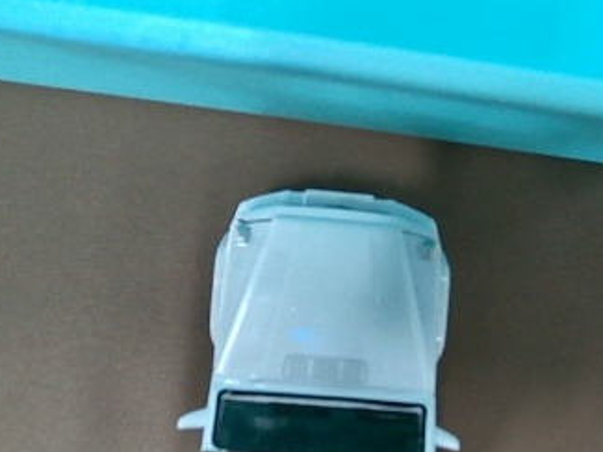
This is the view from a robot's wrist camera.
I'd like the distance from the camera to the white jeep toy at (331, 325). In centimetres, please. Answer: 14.5 centimetres
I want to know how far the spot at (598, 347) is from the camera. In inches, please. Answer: 6.9 inches
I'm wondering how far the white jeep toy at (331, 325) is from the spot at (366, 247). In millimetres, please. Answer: 18 millimetres
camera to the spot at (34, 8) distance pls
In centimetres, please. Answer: 8.3 centimetres
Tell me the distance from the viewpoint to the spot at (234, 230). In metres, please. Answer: 0.153 metres
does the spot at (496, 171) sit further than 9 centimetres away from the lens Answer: yes
